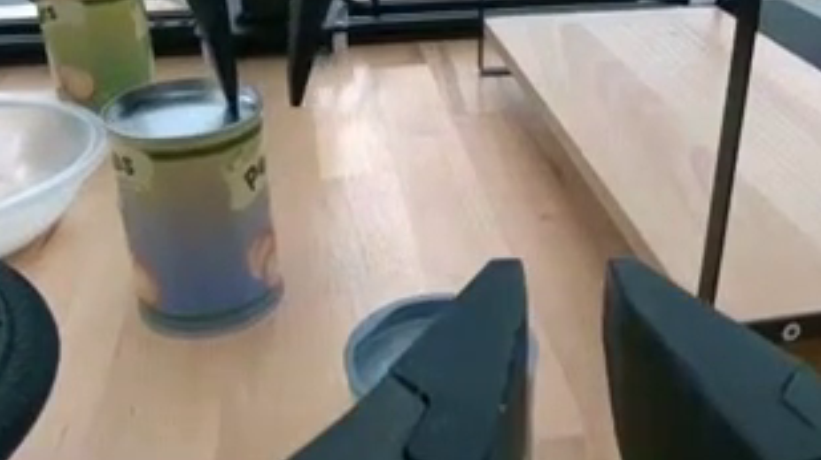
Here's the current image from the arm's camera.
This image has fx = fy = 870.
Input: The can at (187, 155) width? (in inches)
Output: Just about 2.4 inches.
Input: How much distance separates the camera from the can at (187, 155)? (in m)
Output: 0.356 metres.
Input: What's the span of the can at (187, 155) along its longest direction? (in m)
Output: close to 0.115 metres
